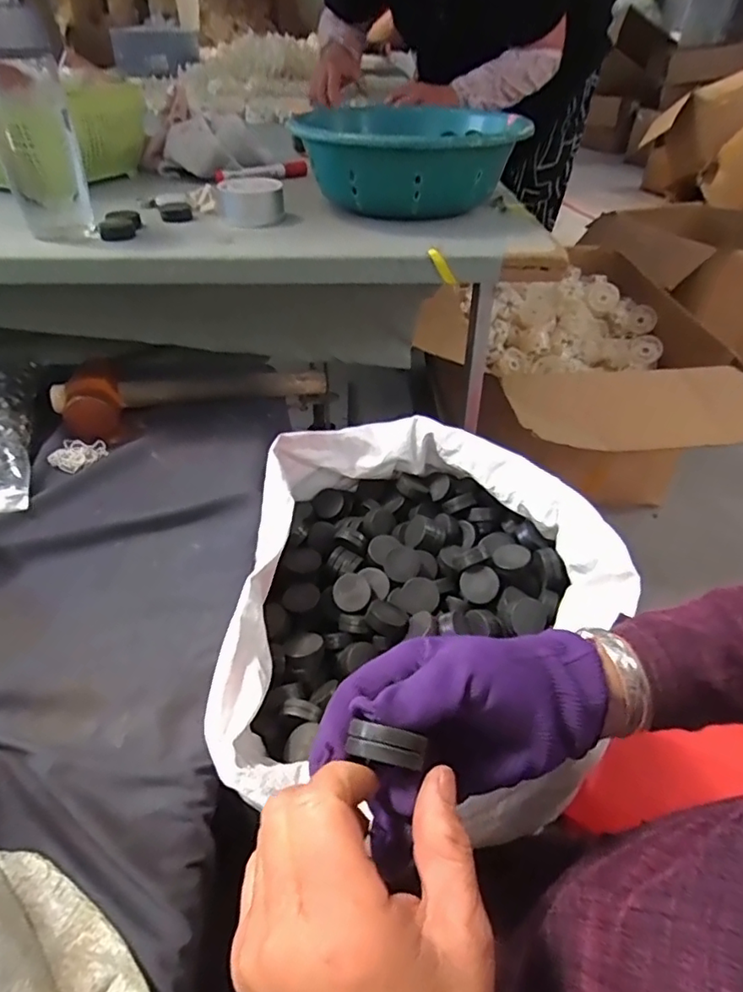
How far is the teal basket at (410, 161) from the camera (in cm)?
63.3
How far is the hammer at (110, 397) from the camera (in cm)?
64.3
